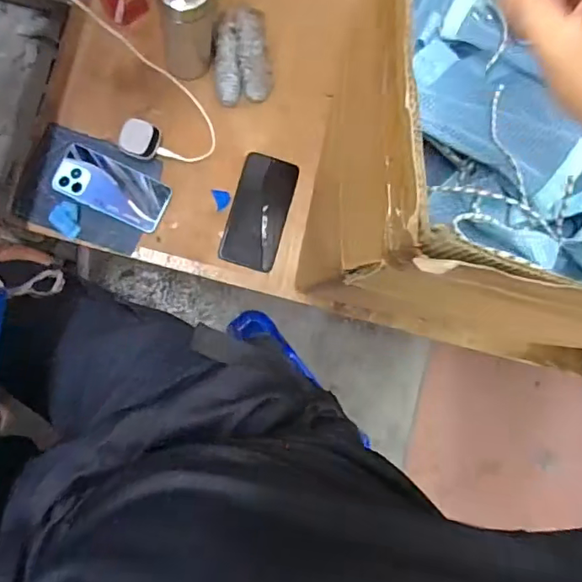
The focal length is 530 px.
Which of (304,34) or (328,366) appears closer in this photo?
(304,34)

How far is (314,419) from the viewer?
493 millimetres

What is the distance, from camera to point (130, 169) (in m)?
0.789

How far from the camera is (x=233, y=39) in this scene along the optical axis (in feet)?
2.653

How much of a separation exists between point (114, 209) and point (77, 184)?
6.6 cm

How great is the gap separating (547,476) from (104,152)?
1172 mm

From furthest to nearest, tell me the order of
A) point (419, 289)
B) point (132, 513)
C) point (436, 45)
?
point (419, 289) → point (436, 45) → point (132, 513)

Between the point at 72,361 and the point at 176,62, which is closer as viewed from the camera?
the point at 72,361

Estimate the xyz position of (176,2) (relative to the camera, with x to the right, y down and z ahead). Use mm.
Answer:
(-144, -360, 641)

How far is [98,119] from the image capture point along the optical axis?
2.658ft

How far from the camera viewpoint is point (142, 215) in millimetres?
790

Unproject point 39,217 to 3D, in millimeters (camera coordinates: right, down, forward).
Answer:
(-381, -111, 778)

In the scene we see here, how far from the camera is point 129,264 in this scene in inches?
46.62

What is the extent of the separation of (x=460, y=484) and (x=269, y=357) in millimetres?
872

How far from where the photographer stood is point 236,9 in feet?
2.644

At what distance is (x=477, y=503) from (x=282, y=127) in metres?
0.902

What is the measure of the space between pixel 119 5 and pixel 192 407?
61.6cm

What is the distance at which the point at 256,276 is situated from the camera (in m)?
0.836

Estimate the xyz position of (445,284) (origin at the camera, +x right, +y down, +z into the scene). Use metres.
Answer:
(0.219, -0.011, 0.774)

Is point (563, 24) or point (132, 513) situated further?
point (132, 513)

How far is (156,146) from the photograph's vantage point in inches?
31.10

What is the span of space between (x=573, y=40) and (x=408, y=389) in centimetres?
105.9

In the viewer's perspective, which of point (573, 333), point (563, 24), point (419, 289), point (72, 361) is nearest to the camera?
point (563, 24)
